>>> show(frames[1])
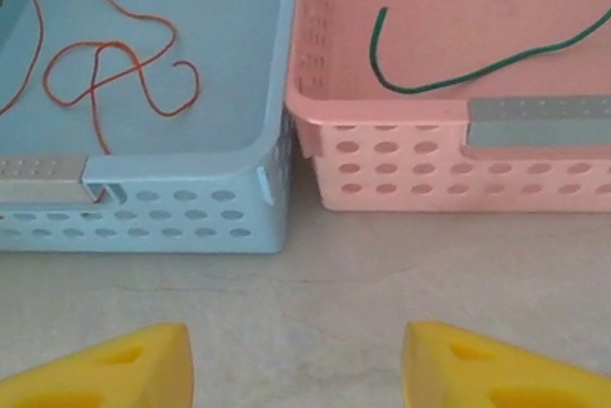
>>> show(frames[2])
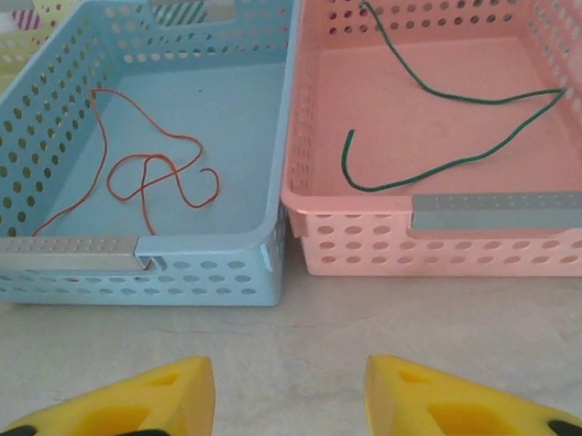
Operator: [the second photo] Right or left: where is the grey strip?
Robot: Right.
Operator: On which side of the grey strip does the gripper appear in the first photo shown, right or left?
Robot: Left.
